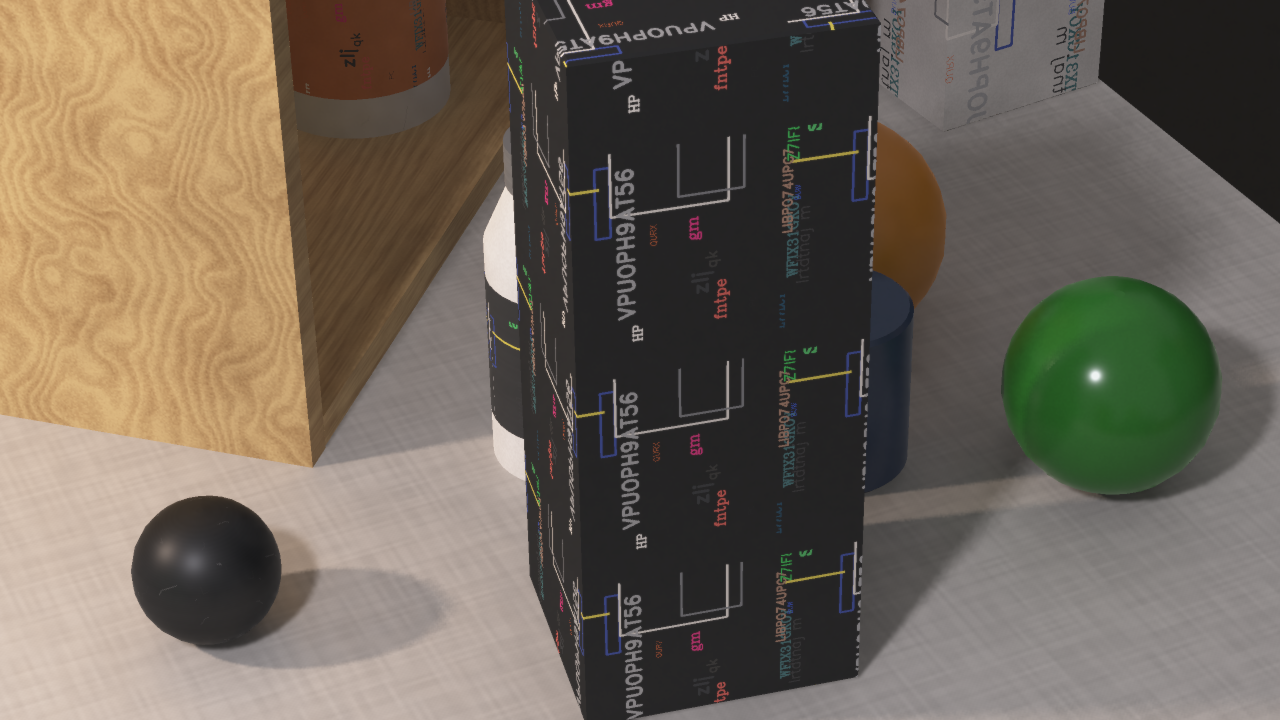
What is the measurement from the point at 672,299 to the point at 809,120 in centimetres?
5.5

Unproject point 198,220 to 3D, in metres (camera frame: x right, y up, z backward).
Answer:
(-0.123, 0.039, -0.840)

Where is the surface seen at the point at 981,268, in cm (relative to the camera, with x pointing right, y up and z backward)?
(10.9, 2.9, -96.2)

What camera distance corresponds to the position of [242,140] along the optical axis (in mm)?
821

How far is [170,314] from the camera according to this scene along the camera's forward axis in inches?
33.95

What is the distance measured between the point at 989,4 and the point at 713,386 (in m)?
0.324

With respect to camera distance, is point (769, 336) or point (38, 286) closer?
point (769, 336)

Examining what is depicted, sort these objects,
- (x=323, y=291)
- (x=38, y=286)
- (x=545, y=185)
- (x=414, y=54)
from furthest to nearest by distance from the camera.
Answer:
(x=414, y=54) > (x=323, y=291) > (x=38, y=286) > (x=545, y=185)

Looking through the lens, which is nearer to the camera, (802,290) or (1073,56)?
(802,290)

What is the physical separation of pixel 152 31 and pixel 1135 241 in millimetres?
338

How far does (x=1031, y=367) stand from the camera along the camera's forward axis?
0.836m

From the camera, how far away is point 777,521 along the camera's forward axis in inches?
29.96

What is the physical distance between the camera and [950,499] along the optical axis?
0.862m

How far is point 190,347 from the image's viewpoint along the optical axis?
0.867 metres

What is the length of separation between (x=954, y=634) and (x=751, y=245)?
15.4 cm

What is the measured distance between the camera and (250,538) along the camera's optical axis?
2.612 feet

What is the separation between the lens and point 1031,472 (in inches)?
34.34

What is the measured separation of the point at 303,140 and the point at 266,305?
17.5 cm

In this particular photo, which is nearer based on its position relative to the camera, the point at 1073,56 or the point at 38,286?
the point at 38,286

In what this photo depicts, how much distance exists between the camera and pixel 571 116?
26.77 inches

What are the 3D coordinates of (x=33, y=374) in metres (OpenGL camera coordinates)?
(-0.179, -0.004, -0.890)

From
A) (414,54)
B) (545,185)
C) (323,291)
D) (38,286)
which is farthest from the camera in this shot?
(414,54)

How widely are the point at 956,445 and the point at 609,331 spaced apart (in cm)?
19.8
